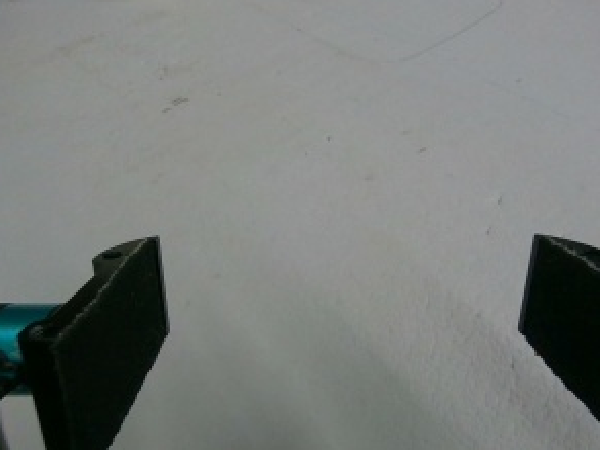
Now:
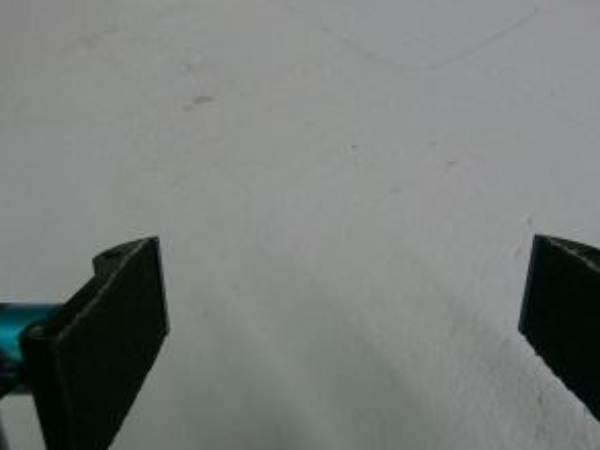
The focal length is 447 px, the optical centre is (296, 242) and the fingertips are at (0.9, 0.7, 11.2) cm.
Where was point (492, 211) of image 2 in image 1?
[463, 193]
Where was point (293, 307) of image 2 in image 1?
[274, 293]
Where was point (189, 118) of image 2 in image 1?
[167, 119]
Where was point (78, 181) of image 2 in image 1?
[61, 184]
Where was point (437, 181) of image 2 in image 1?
[409, 167]
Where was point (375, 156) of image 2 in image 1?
[349, 147]
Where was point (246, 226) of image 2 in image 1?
[226, 218]
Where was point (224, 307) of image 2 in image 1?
[207, 297]
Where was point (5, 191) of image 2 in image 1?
out of view
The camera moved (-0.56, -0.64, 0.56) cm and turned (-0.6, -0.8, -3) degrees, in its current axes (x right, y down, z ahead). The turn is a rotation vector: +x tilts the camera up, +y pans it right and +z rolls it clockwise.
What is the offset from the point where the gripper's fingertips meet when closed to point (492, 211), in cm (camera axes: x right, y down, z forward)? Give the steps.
In image 1: (463, 193)
Lens distortion: small
Corrected for the turn = (463, 193) rotated by (0.6, 0.8, 3) degrees = (473, 197)
Disparity in x = 473 - 492 = -19 px
Pixels from centre = 473 - 296 = 177 px
Depth = (focal length · move right - pixels from centre · move ahead) / disparity = (447 · (-0.56) - 177 · 0.56) / (-19) = (-250.32 - 99.12) / (-19) = -349.44 / (-19) = 18.4 cm
Right of the camera = (x - centre x) · depth / focal length = (492 - 296) · 18.4 / 447 = 8.1 cm
Down from the camera = (y - centre y) · depth / focal length = (211 - 242) · 18.4 / 447 = -1.3 cm
Offset = (right, down, depth) - fingertips = (8.1, -1.3, 18.4) - (0.9, 0.7, 11.2) = (7.2, -2.0, 7.2) cm
Is that point where the fingertips would close? no
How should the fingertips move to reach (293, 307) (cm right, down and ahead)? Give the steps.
In image 1: (274, 293)
Lens distortion: small
Corrected for the turn = (274, 293) rotated by (0.6, 0.8, 3) degrees = (278, 287)
Disparity in y = 287 - 307 = -20 px
Pixels from centre = 287 - 242 = 45 px
Depth = (focal length · move down - pixels from centre · move ahead) / disparity = (447 · (-0.64) - 45 · 0.56) / (-20) = (-286.08 - 25.2) / (-20) = -311.28 / (-20) = 15.6 cm
Right of the camera = (x - centre x) · depth / focal length = (293 - 296) · 15.6 / 447 = -0.1 cm
Down from the camera = (y - centre y) · depth / focal length = (307 - 242) · 15.6 / 447 = 2.3 cm
Offset = (right, down, depth) - fingertips = (-0.1, 2.3, 15.6) - (0.9, 0.7, 11.2) = (-1.0, 1.6, 4.4) cm
Is that point where the fingertips would close? no
